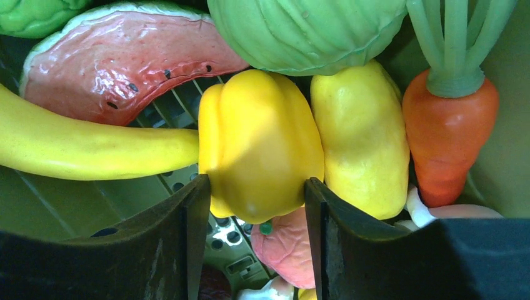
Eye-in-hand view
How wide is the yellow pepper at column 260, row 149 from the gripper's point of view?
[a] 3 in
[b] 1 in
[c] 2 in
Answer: [a] 3 in
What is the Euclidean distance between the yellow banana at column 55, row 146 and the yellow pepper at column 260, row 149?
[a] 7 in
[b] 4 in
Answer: [b] 4 in
